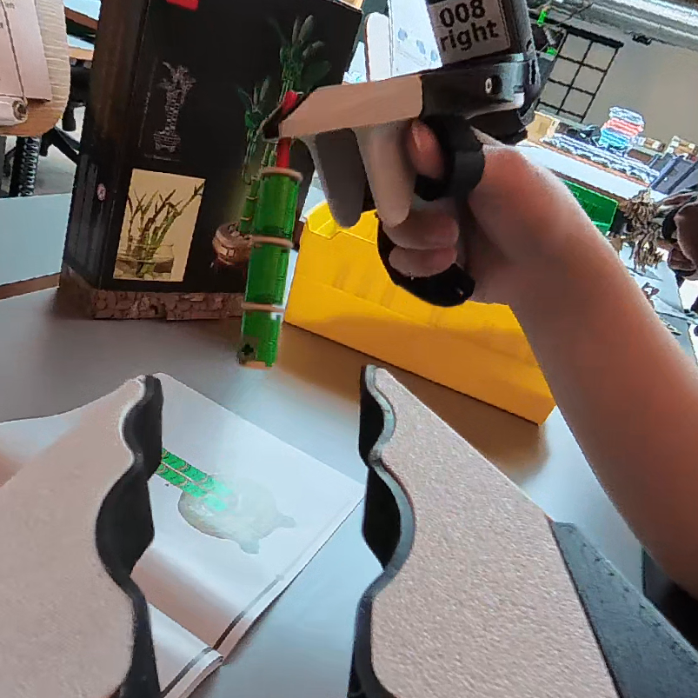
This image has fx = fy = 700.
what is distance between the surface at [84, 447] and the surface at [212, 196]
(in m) Somewhere around 0.488 meters.
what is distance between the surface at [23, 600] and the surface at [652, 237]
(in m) Somewhere around 1.806 meters.
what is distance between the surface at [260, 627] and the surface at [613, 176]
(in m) Somewhere around 2.893 meters.
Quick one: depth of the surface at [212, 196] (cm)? About 56.8 centimeters from the camera.
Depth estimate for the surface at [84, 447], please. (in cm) I'd say 10.3 centimeters.
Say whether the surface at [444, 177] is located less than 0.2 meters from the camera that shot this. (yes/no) no
